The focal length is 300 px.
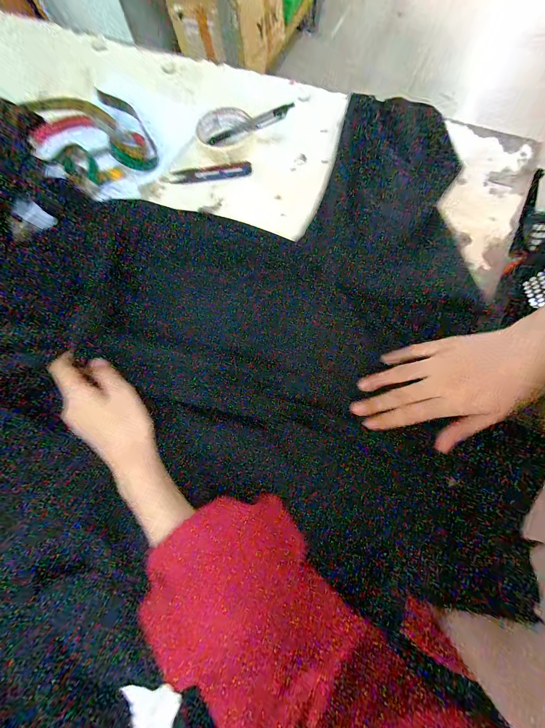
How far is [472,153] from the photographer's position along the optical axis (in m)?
0.410

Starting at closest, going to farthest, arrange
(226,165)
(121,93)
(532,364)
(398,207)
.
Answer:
(532,364) → (398,207) → (226,165) → (121,93)

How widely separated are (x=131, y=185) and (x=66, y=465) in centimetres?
38.2

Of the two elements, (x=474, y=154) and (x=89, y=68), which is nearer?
(x=474, y=154)

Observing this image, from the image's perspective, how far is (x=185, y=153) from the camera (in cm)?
42.5

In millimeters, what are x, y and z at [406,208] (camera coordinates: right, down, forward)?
(169, -195, 375)

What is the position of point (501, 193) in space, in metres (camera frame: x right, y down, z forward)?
(0.298, -0.222, 0.389)

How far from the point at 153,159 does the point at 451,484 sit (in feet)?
1.833

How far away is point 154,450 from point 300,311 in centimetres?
24.1

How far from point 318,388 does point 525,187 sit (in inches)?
14.78

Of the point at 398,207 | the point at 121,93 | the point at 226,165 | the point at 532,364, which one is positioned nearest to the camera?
the point at 532,364

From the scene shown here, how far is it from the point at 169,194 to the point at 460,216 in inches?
15.32

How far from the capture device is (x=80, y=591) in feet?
0.854

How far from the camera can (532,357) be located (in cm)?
24.7

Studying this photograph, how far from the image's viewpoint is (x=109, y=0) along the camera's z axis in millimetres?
588

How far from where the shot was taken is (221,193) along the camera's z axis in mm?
412

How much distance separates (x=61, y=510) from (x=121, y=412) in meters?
0.132

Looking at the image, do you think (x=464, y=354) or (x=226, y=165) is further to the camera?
(x=226, y=165)

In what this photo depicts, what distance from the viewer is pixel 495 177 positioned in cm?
39.3

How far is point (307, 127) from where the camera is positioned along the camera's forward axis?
0.445 m

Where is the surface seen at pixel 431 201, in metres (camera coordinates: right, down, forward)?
(0.201, -0.205, 0.376)

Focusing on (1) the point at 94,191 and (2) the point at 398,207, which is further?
(1) the point at 94,191

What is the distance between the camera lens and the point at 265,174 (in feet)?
1.368
